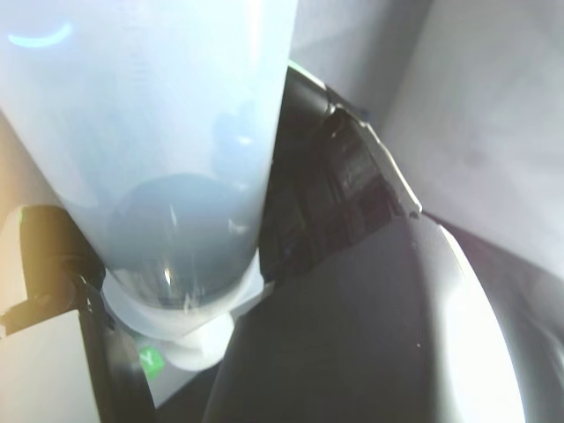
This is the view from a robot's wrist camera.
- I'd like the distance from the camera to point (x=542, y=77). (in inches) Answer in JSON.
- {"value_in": 10.2}
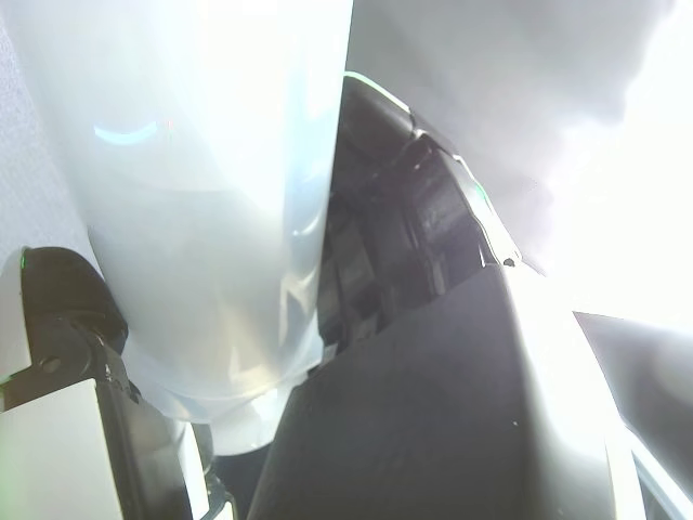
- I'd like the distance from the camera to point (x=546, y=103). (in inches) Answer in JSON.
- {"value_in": 12.0}
